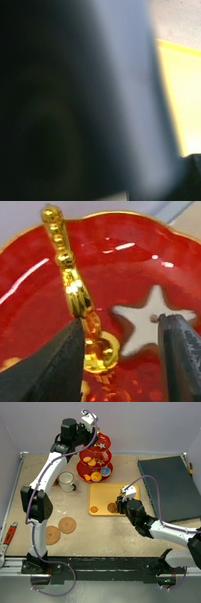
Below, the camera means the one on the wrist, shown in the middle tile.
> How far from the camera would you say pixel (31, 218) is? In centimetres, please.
41.7
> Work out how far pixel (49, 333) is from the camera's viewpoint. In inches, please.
9.2
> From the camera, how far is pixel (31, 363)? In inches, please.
4.2
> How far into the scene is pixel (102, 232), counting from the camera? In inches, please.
9.7
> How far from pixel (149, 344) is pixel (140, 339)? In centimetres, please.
0.6
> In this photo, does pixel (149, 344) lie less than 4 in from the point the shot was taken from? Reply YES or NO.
NO
